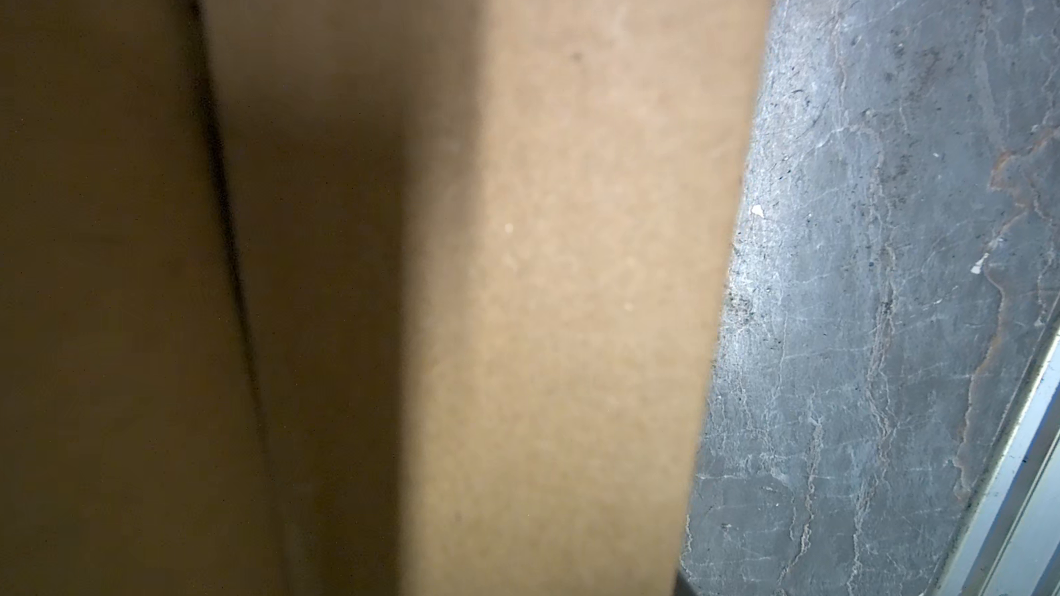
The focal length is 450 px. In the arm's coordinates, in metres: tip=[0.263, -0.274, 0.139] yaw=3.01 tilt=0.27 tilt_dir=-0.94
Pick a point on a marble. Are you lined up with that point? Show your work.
Marble: pixel (939, 139)
Going straight down, the gripper lands at: (530, 297)
Offset right in the image ≈ 0.160 m
Offset up in the image ≈ 0.071 m
Image right, in the arm's axes = (cos(yaw), sin(yaw)) = (cos(3.01), sin(3.01)) = (-0.991, 0.131)
Image up, in the arm's axes = (-sin(yaw), cos(yaw)) = (-0.131, -0.991)
Move = offset right × image right + offset up × image up = 0.160 × (-0.991, 0.131) + 0.071 × (-0.131, -0.991) = (-0.168, -0.049) m
New position = tip + move = (0.263, -0.274) + (-0.168, -0.049) = (0.095, -0.323) m
Length of the move = √((-0.168)² + (-0.049)²) = 0.175 m
Lined up (within 0.02 m)? 0.175 ≥ 0.02, so no
